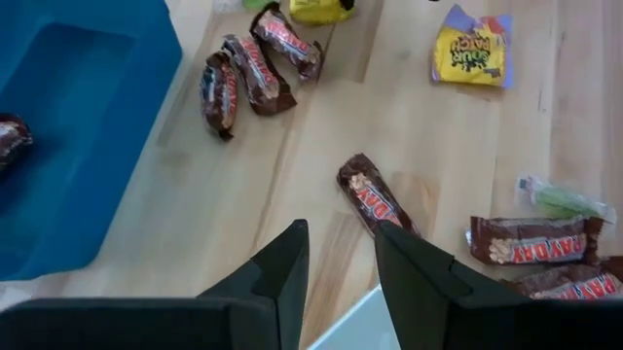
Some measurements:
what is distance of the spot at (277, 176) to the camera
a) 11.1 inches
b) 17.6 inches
a

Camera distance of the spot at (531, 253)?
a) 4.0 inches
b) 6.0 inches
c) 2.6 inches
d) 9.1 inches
d

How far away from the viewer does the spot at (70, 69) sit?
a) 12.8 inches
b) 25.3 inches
a

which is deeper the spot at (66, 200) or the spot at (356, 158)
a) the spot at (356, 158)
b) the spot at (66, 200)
a

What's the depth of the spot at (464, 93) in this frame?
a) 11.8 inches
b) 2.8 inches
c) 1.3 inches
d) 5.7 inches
a

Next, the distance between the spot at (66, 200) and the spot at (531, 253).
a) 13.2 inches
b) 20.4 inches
a

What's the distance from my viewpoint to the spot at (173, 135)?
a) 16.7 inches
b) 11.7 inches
b

